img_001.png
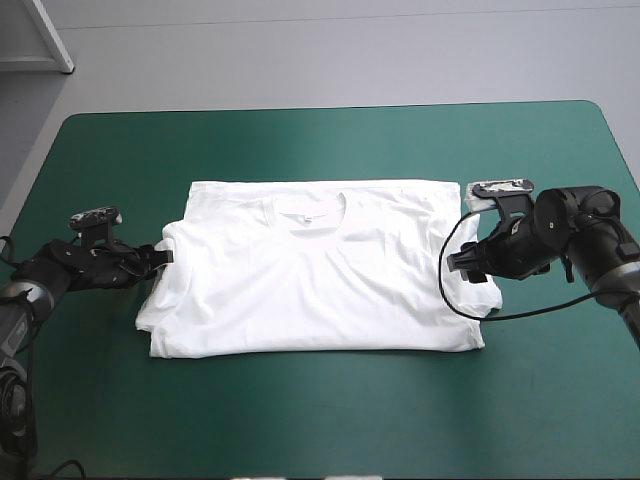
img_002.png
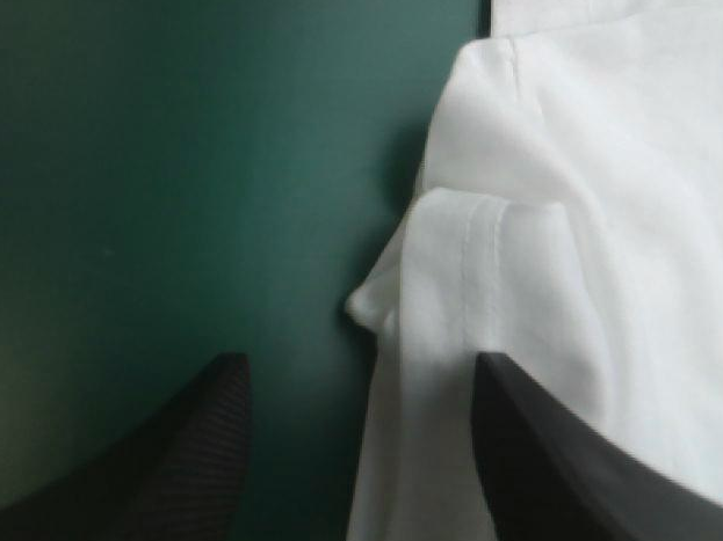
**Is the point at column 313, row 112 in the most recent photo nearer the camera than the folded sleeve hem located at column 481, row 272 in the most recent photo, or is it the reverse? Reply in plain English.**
Between the point at column 313, row 112 in the most recent photo and the folded sleeve hem located at column 481, row 272 in the most recent photo, the one more in the foreground is the folded sleeve hem located at column 481, row 272 in the most recent photo.

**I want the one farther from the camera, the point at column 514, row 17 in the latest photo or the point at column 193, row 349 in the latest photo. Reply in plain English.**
Between the point at column 193, row 349 in the latest photo and the point at column 514, row 17 in the latest photo, the one that lies farther from the camera is the point at column 514, row 17 in the latest photo.

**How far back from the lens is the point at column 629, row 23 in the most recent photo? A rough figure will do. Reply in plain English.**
Looking through the camera, the point at column 629, row 23 in the most recent photo is about 18 cm away.

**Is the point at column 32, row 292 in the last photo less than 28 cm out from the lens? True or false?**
True.

